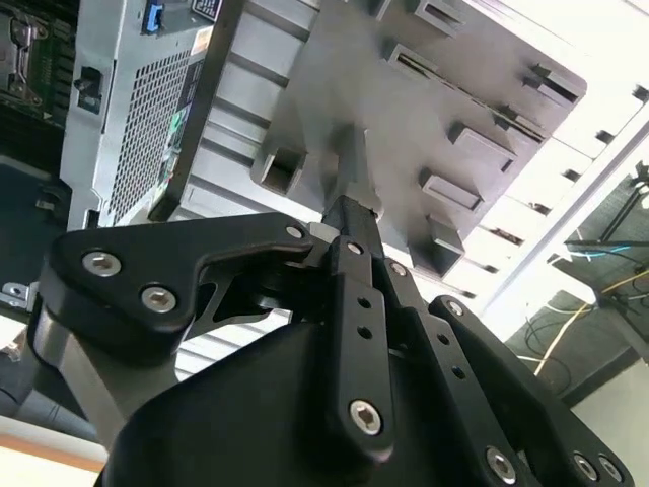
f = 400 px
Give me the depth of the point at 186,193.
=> 0.388 meters.
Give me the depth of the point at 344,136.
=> 0.347 meters.
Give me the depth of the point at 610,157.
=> 0.354 meters.
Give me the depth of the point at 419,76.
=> 0.300 meters.
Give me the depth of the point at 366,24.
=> 0.302 meters.
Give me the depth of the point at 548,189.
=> 0.374 meters.
